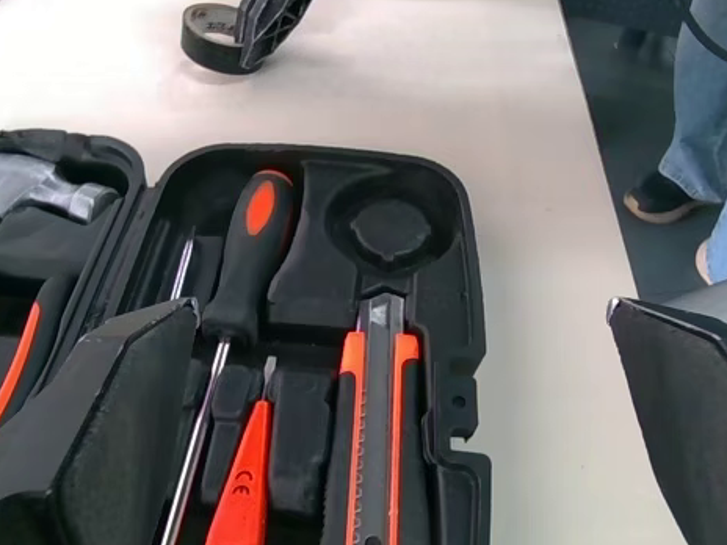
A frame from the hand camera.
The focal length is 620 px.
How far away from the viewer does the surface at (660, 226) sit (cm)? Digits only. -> 120.6
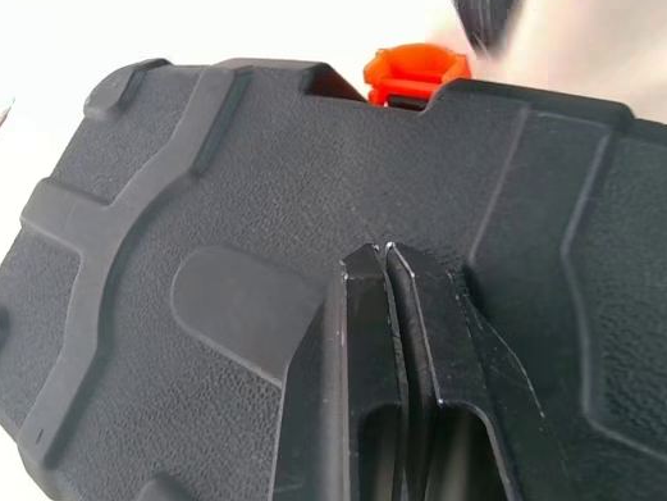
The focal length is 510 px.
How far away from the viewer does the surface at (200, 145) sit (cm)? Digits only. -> 14.9
